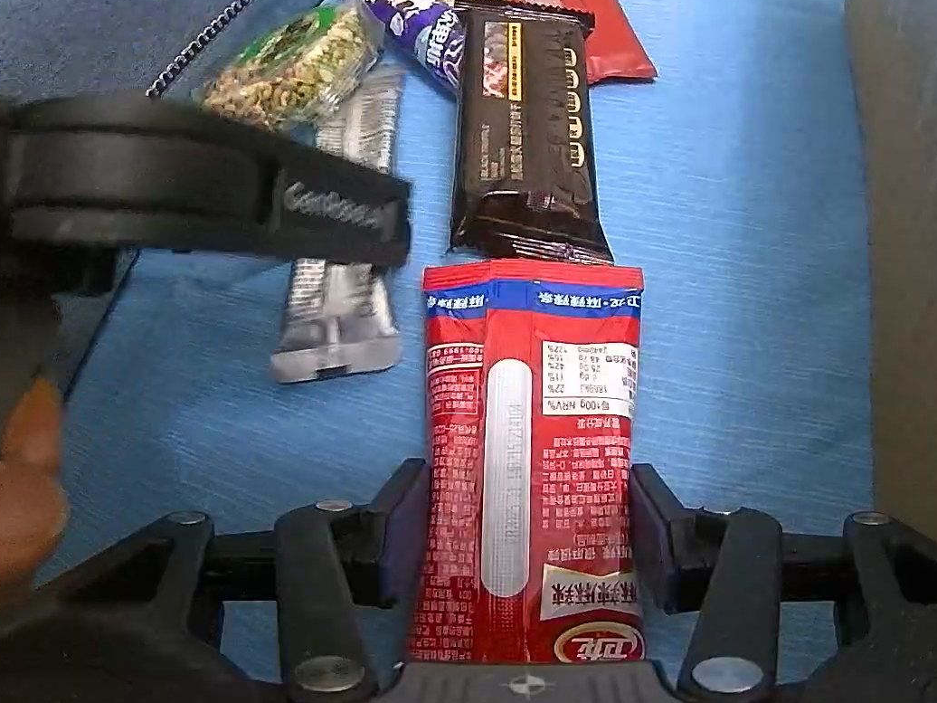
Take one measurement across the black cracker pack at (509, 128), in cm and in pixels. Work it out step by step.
True size ≈ 4.4 cm
Edge pixels: (459, 128), (591, 130)
Size in the image = √((591 − 459)² + (130 − 128)²) = 132 px
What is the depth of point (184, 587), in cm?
6.9
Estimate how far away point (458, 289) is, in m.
0.169
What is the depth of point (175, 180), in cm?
9.7
